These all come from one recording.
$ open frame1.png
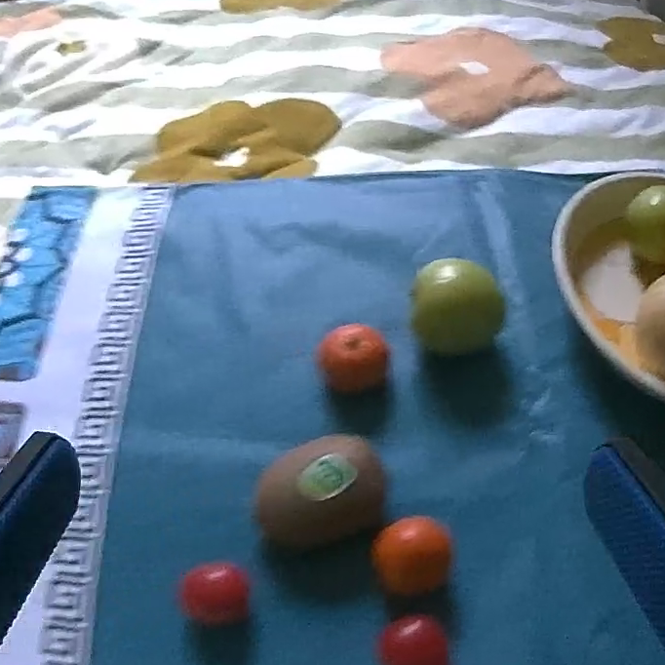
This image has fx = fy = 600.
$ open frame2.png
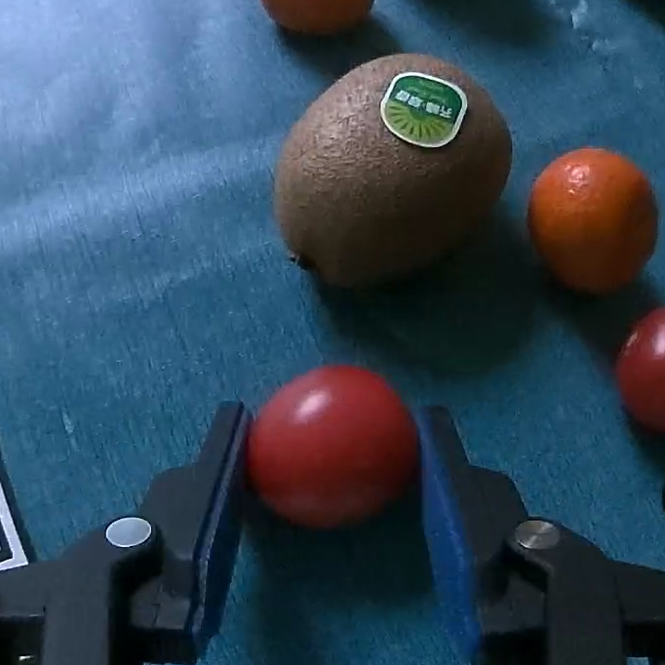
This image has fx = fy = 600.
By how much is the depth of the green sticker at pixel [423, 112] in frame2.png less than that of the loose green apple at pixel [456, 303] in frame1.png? 185 mm
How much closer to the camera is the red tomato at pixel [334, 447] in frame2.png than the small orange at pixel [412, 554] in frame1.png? 134 mm
